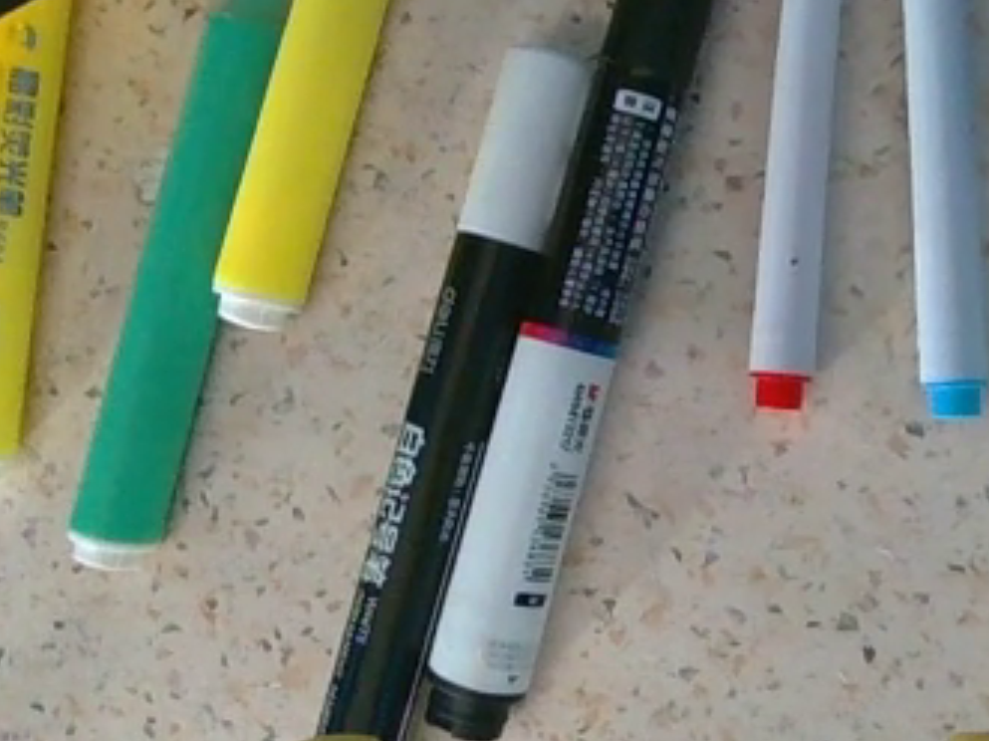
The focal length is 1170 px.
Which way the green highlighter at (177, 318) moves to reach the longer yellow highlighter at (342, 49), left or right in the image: right.
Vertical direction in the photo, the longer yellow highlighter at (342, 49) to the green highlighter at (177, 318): down.
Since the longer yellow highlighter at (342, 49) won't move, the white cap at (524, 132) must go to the left in the image to meet it.
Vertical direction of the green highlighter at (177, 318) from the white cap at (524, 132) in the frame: down
